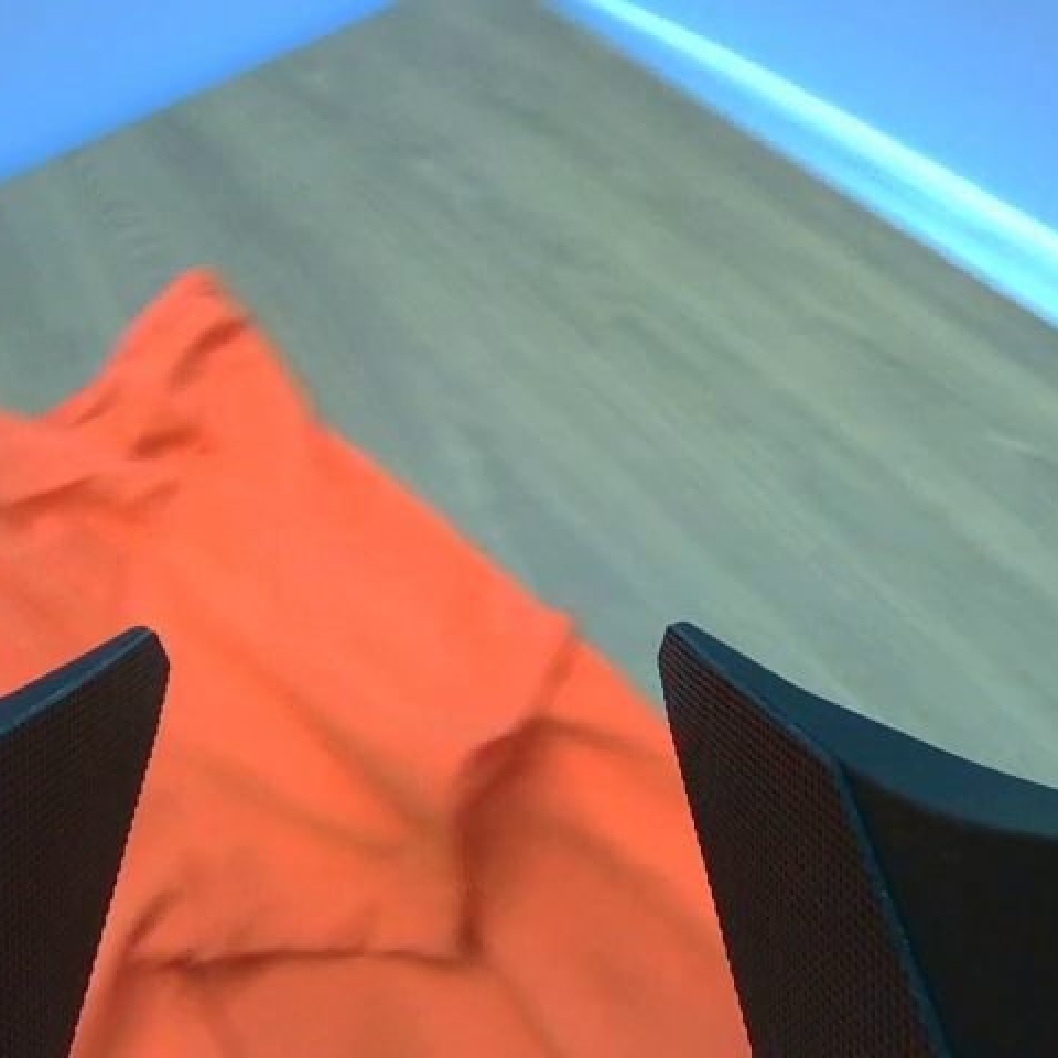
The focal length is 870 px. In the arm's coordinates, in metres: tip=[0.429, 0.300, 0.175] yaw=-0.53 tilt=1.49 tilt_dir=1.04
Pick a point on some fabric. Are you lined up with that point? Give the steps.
Fabric: at (413, 838)
Going straight down, the gripper lands at: (479, 877)
Gap right in the picture ≈ -0.021 m
Gap up in the picture ≈ 0.012 m
Picture right, in the arm's axes = (cos(yaw), sin(yaw)) = (cos(-0.53), sin(-0.53)) = (0.863, -0.506)
Picture up, in the arm's axes = (-sin(yaw), cos(yaw)) = (0.506, 0.863)
Move = gap right * picture right + gap up * picture up = -0.021 * (0.863, -0.506) + 0.012 * (0.506, 0.863) = (-0.012, 0.021) m
Goal = tip + move = (0.429, 0.300) + (-0.012, 0.021) = (0.417, 0.321) m
Distance to move = sqrt((-0.012)^2 + 0.021^2) = 0.024 m
Lined up (within 0.02 m)? 0.024 >= 0.02, so no
